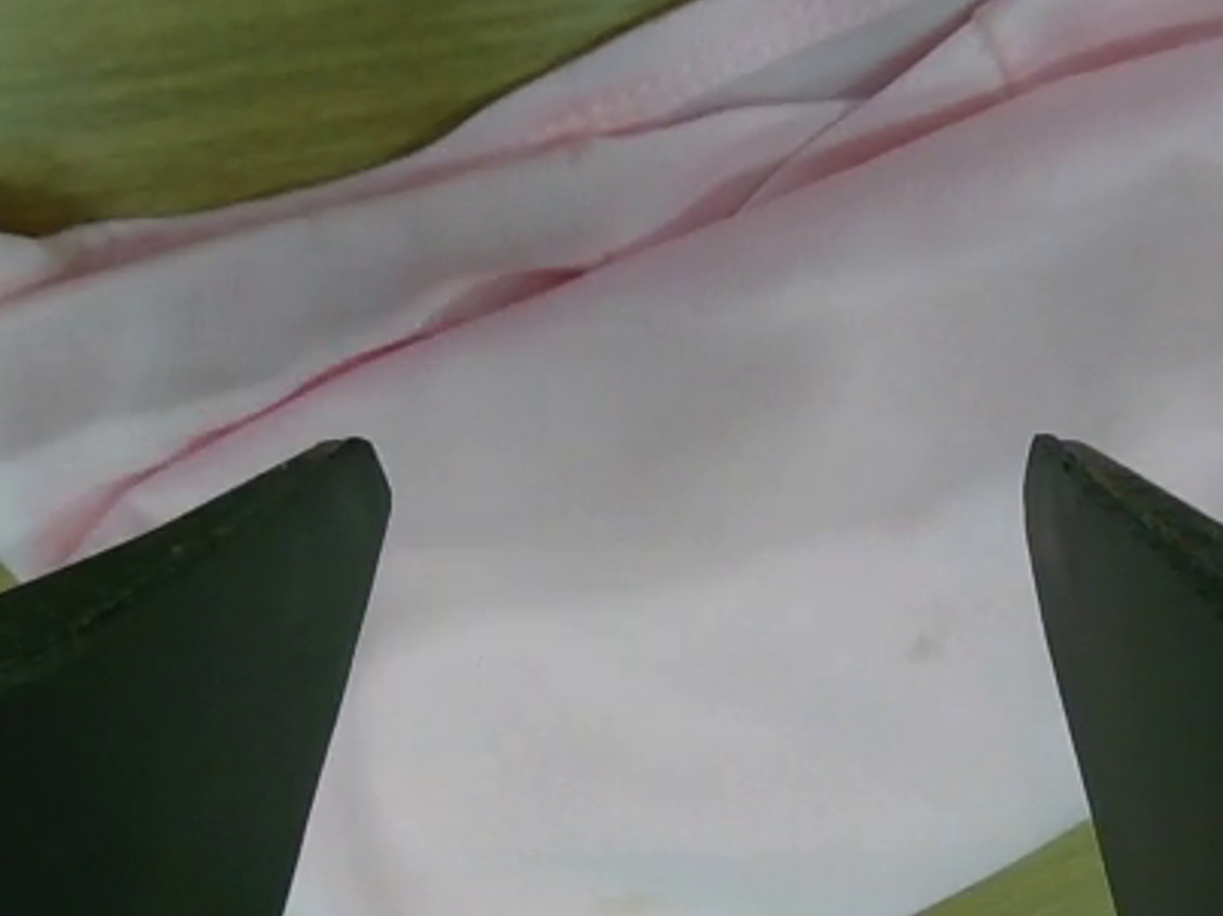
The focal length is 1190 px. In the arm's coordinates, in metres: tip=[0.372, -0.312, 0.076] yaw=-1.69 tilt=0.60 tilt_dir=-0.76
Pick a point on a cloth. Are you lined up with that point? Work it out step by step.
Cloth: at (702, 344)
Going straight down, the gripper lands at: (617, 345)
Offset right in the picture ≈ 0.013 m
Offset up in the picture ≈ 0.000 m
Picture right, in the arm's axes = (cos(yaw), sin(yaw)) = (cos(-1.69), sin(-1.69)) = (-0.119, -0.993)
Picture up, in the arm's axes = (-sin(yaw), cos(yaw)) = (0.993, -0.119)
Move = offset right × picture right + offset up × picture up = 0.013 × (-0.119, -0.993) + 0.000 × (0.993, -0.119) = (-0.002, -0.013) m
Goal = tip + move = (0.372, -0.312) + (-0.002, -0.013) = (0.370, -0.325) m
Distance to move = √((-0.002)² + (-0.013)²) = 0.013 m
Lined up (within 0.02 m)? 0.013 < 0.02, so yes
